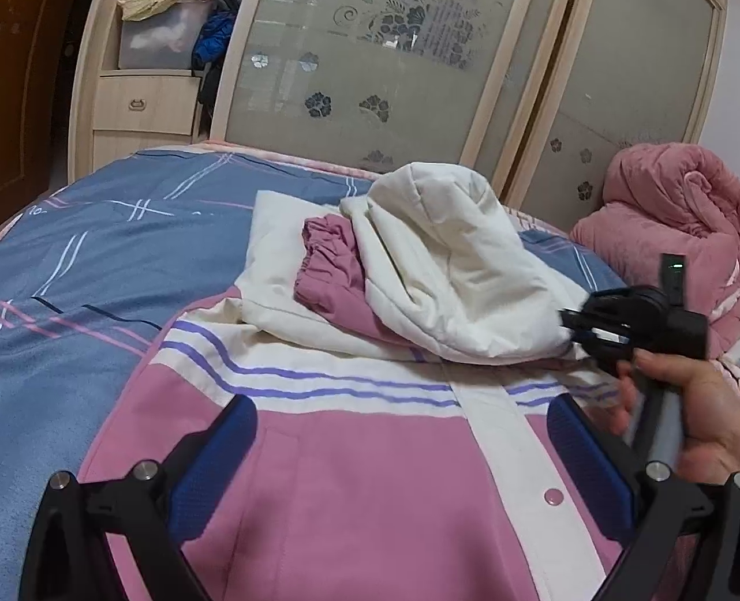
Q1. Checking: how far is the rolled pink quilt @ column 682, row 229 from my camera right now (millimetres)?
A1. 655

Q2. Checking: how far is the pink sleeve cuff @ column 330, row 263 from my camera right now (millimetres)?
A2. 298

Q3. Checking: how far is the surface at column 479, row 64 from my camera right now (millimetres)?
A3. 852

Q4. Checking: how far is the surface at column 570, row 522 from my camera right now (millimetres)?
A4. 181

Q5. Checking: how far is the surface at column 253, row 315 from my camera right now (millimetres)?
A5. 276

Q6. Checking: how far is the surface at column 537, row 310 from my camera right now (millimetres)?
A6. 291

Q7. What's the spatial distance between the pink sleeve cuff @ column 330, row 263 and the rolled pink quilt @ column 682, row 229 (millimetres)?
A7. 947

